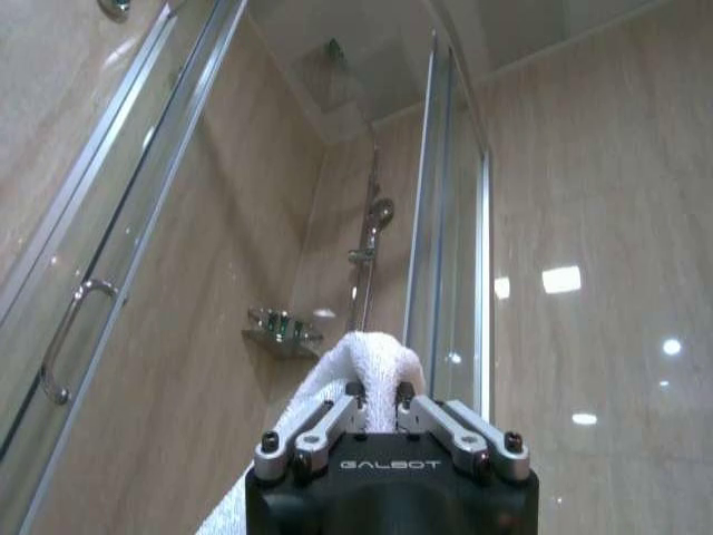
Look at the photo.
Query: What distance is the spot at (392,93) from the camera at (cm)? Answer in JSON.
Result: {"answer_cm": 168.0}
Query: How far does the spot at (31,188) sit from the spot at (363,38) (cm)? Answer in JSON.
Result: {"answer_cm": 119.6}
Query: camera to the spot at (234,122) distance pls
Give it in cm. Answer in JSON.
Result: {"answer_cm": 144.8}
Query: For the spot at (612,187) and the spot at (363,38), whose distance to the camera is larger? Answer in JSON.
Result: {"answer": "spot at (363,38)"}
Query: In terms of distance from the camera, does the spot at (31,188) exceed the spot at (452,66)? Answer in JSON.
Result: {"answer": false}
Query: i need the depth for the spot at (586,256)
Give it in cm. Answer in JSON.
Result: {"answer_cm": 107.2}
